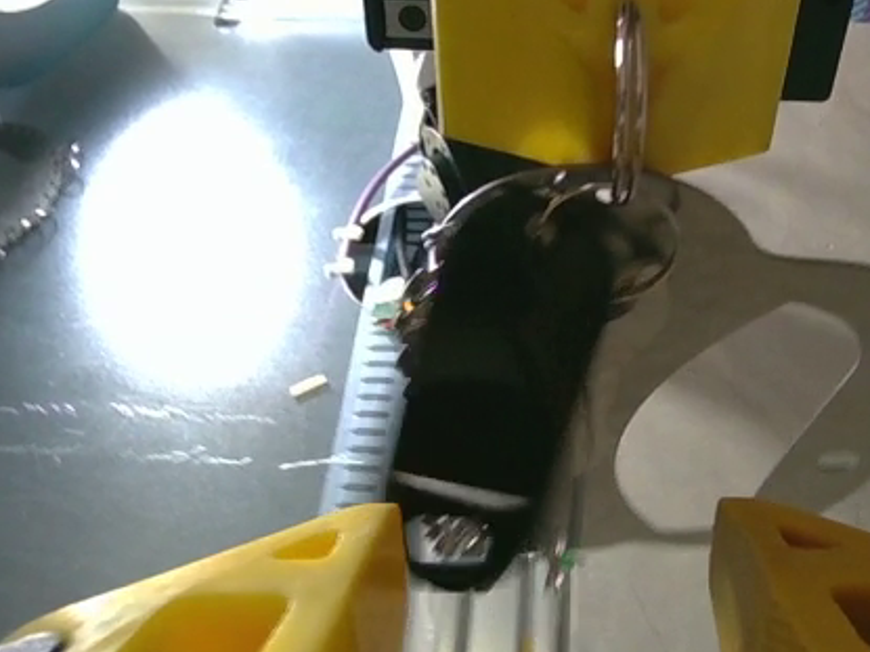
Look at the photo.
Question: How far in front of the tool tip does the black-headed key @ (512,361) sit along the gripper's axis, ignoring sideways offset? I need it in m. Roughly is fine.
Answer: 0.01

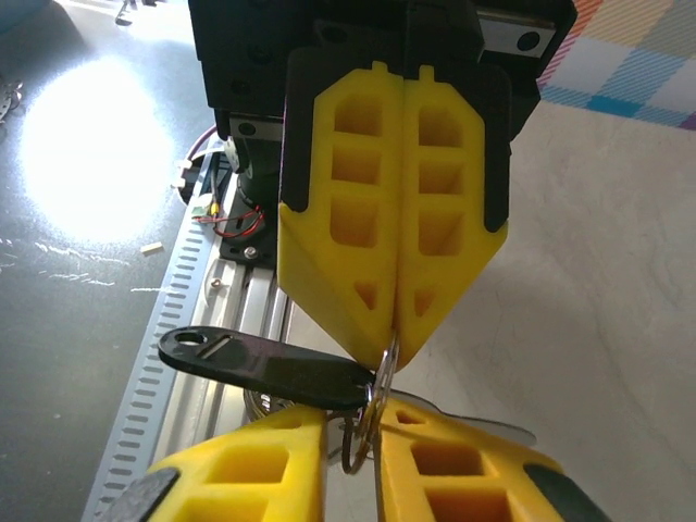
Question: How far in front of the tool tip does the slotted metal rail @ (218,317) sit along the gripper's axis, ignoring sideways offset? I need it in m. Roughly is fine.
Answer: 0.30

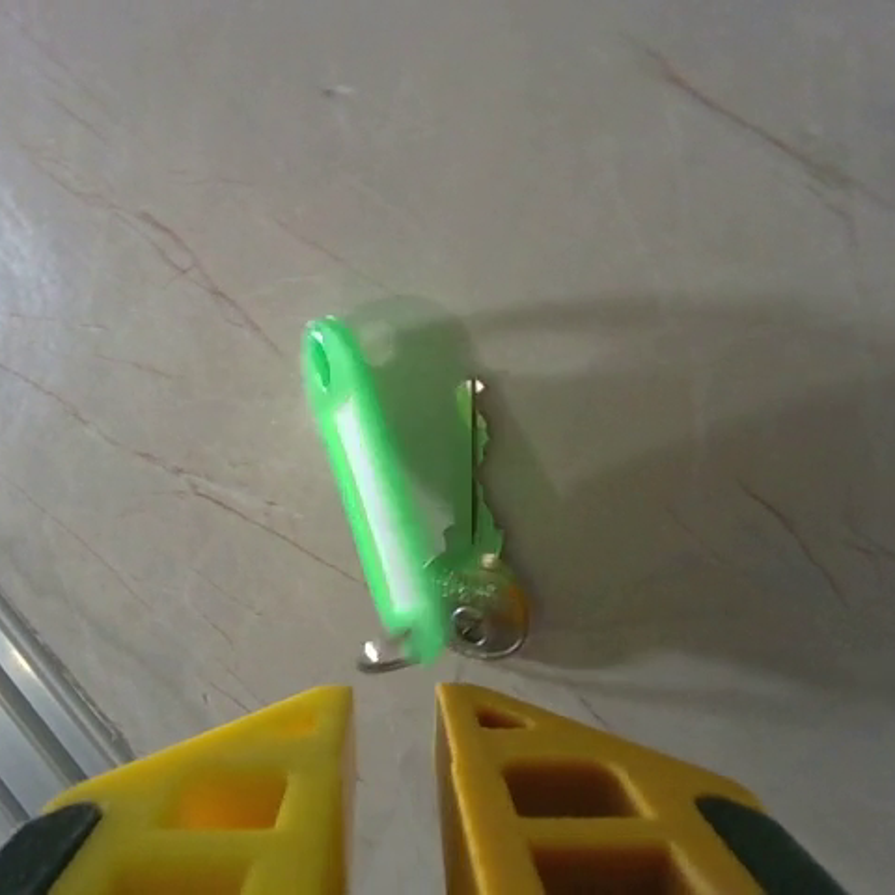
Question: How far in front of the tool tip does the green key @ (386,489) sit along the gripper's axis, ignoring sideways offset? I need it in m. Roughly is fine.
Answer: 0.02

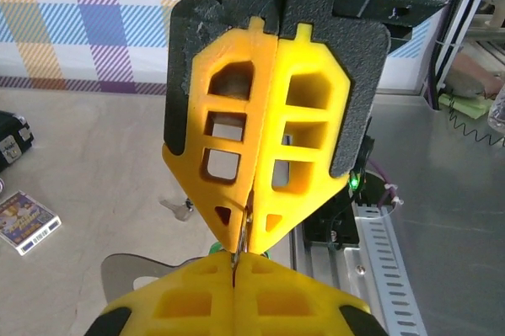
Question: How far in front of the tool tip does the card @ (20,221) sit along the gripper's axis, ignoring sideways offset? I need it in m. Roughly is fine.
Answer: 0.28

